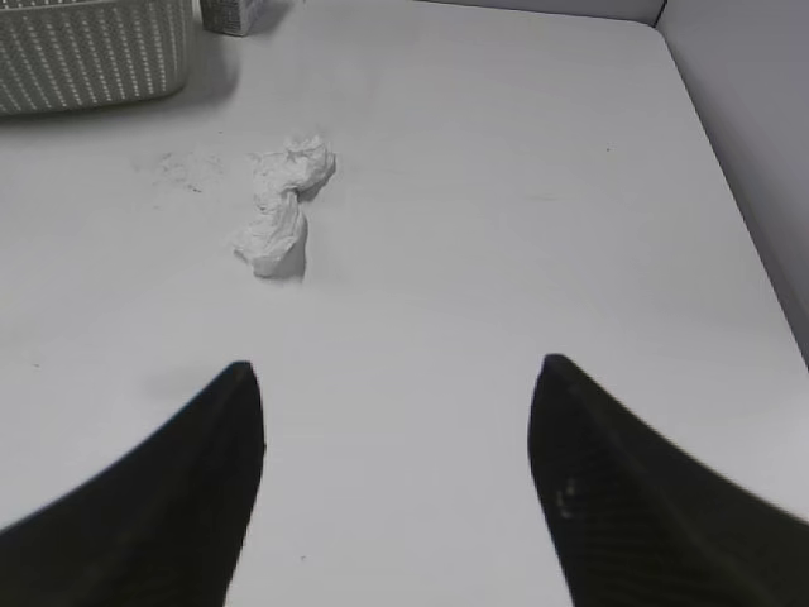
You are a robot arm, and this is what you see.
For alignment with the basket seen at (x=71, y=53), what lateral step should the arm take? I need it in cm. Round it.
left by 23
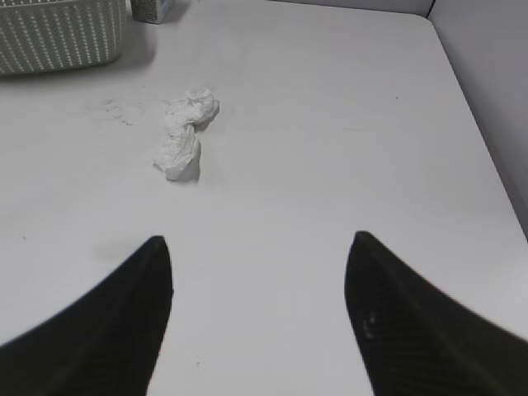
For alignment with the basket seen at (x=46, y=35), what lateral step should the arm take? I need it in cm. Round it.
left by 23
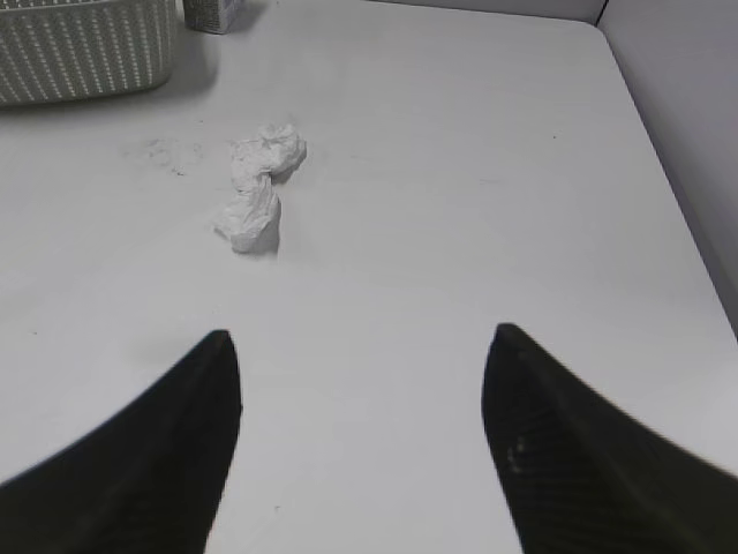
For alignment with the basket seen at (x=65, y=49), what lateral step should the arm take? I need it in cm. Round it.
left by 23
